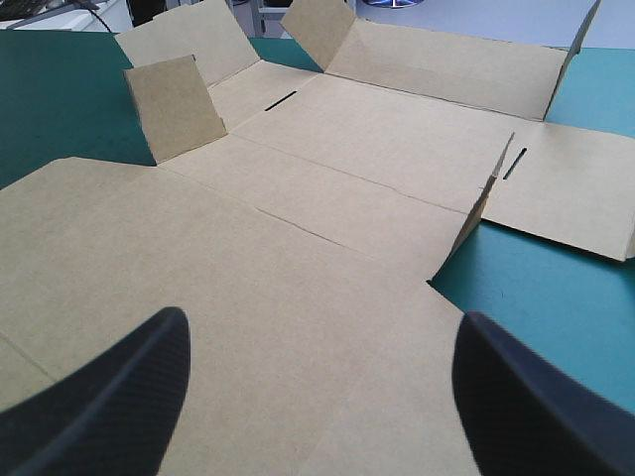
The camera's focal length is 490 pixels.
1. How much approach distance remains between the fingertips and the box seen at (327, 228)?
26.6 centimetres
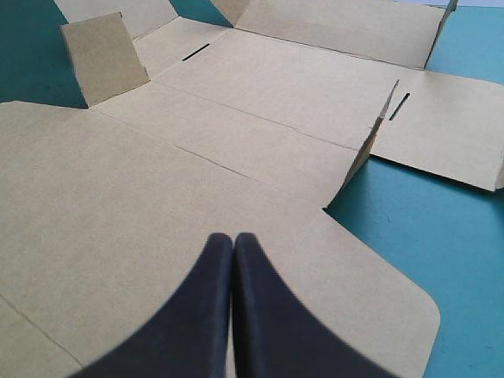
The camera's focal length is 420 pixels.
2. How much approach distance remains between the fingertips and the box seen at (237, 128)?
31.9 centimetres
